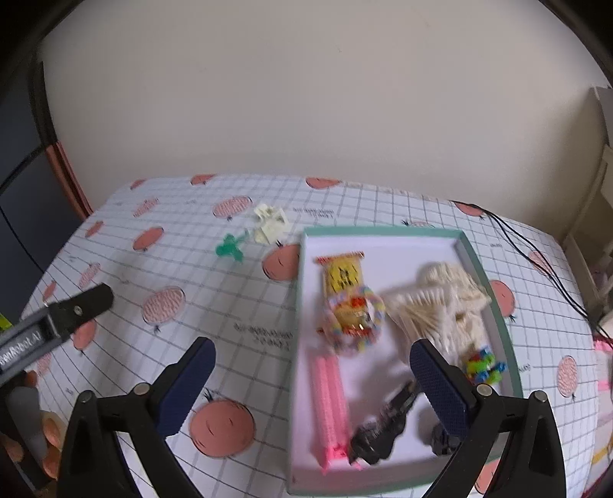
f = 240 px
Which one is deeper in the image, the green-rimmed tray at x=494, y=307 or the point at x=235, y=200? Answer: The point at x=235, y=200
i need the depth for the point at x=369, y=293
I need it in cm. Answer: 21.0 centimeters
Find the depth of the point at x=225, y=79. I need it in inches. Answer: 14.0 inches
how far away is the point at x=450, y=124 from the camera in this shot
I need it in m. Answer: 0.314 meters
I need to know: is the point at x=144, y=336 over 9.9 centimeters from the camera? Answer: Yes
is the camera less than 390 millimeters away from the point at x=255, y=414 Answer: Yes
